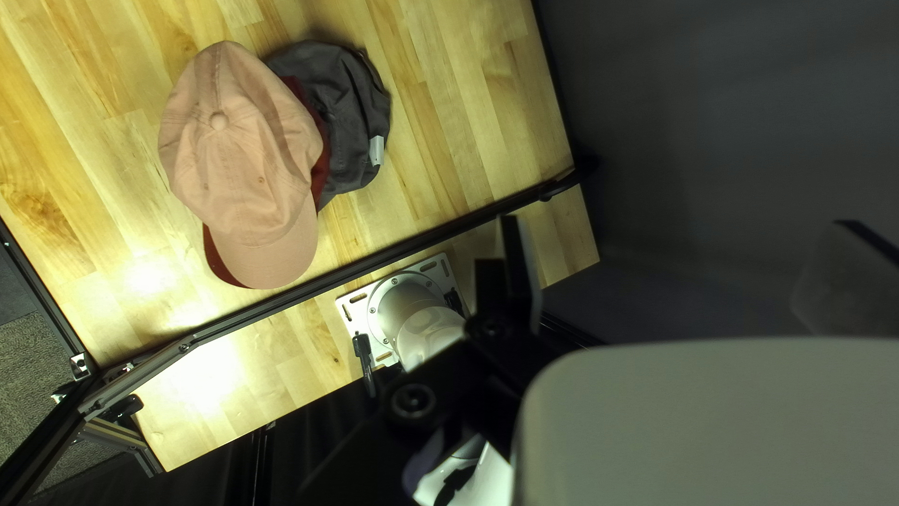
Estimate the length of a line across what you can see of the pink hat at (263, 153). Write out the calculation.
Physical size ~ 16.6 cm
Edge pixels: (189, 207), (312, 119)
Size in pixels = sqrt((312 - 189)**2 + (207 - 119)**2) = 151 px
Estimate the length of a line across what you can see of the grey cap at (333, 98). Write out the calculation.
Physical size ~ 18.6 cm
Edge pixels: (312, 40), (366, 184)
Size in pixels = sqrt((366 - 312)**2 + (184 - 40)**2) = 154 px
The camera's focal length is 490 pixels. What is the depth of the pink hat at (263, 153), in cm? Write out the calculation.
Distance = focal length * physical size / size in pixels = 490 * 16.6 / 151 = 53.9 cm
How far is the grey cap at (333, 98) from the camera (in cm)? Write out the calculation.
Distance = focal length * physical size / size in pixels = 490 * 18.6 / 154 = 59.2 cm
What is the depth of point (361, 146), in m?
0.646
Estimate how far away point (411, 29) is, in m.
0.691
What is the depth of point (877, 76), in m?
0.396
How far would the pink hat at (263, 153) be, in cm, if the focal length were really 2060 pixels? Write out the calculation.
Distance = focal length * physical size / size in pixels = 2060 * 16.6 / 151 = 226.5 cm
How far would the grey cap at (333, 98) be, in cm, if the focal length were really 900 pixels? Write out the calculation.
Distance = focal length * physical size / size in pixels = 900 * 18.6 / 154 = 108.7 cm
